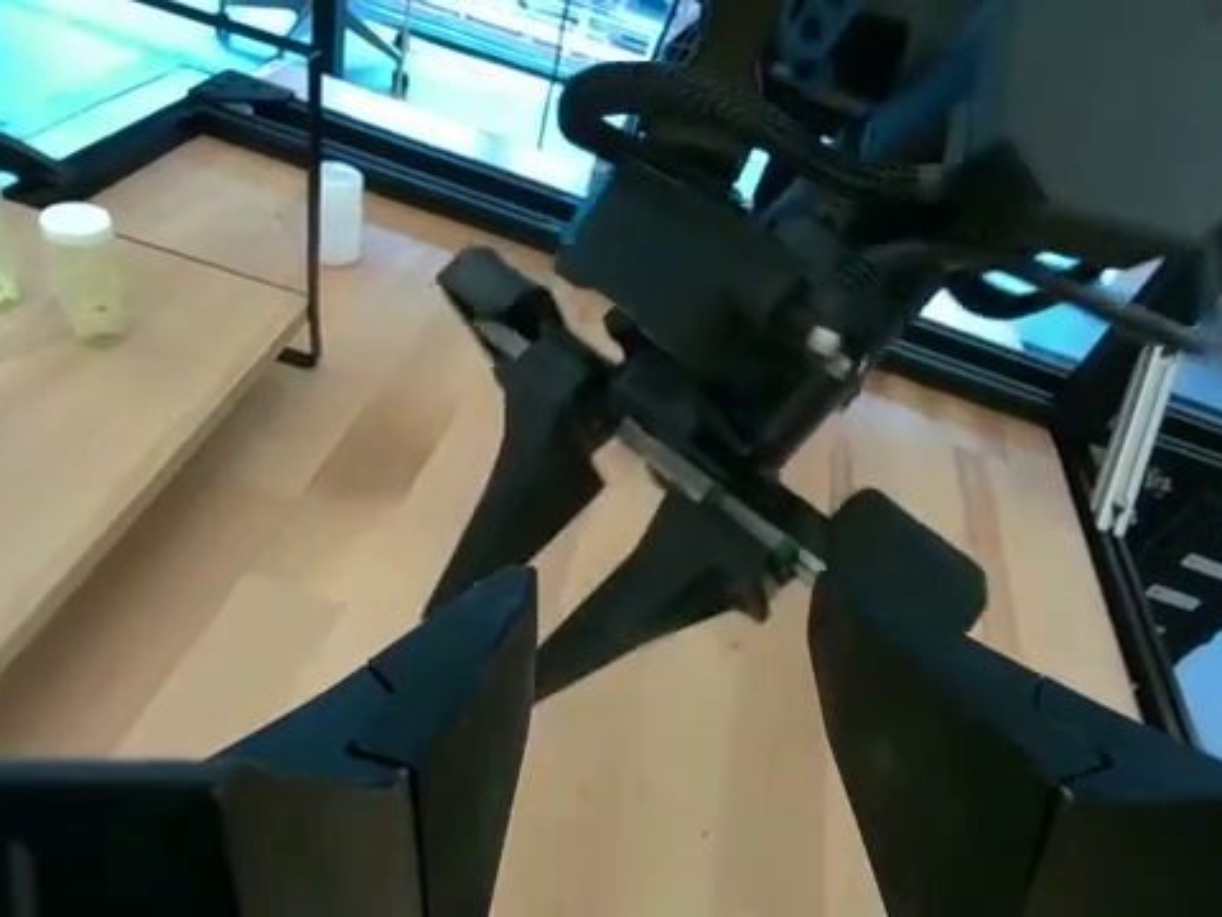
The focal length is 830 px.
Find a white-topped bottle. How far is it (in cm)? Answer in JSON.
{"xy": [77, 227], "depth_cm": 34.9}
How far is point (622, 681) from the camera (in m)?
0.386
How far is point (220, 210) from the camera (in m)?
0.570
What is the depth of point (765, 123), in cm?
18.6
